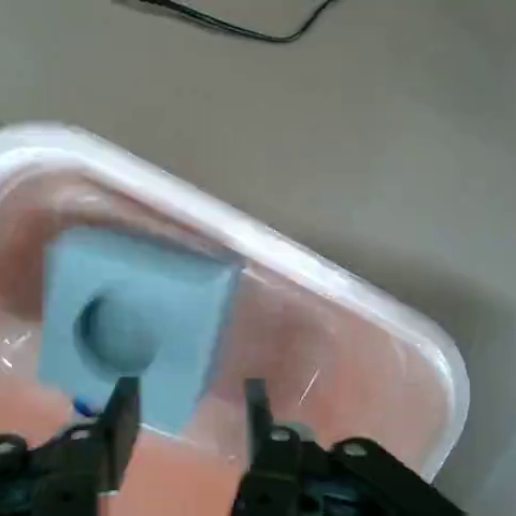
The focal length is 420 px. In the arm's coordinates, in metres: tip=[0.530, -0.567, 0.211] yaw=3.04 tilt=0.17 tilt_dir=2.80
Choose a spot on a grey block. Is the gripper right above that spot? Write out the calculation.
Grey block: pixel (133, 323)
Where the gripper would land: (176, 316)
Gap right in the image ≈ -0.027 m
Gap up in the image ≈ -0.007 m
Image right, in the arm's axes = (cos(yaw), sin(yaw)) = (cos(3.04), sin(3.04)) = (-0.995, 0.101)
Image up, in the arm's axes = (-sin(yaw), cos(yaw)) = (-0.101, -0.995)
Move = gap right · image right + gap up · image up = -0.027 · (-0.995, 0.101) + (-0.007) · (-0.101, -0.995) = (0.028, 0.004) m
Target = tip + move = (0.530, -0.567) + (0.028, 0.004) = (0.558, -0.563) m
Length of the move = √(0.028² + 0.004²) = 0.028 m
Lined up (within 0.02 m)? 0.028 ≥ 0.02, so no
